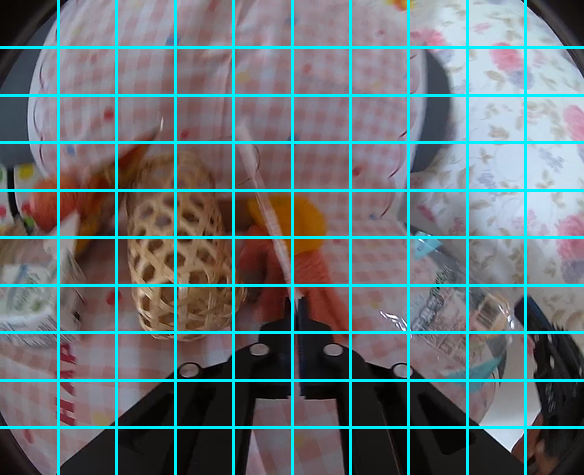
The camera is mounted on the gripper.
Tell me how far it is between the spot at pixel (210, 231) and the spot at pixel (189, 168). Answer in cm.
7
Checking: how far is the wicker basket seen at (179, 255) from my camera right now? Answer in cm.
11
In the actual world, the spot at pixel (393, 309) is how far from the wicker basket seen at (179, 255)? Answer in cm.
21
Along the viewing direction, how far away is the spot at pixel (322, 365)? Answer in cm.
7
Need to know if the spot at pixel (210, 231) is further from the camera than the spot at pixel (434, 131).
no
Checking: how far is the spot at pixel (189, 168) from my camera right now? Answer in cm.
16
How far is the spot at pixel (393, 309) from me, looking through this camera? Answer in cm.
22
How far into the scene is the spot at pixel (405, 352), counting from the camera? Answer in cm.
18
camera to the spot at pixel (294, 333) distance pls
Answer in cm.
9
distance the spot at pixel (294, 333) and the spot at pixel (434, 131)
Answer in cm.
41
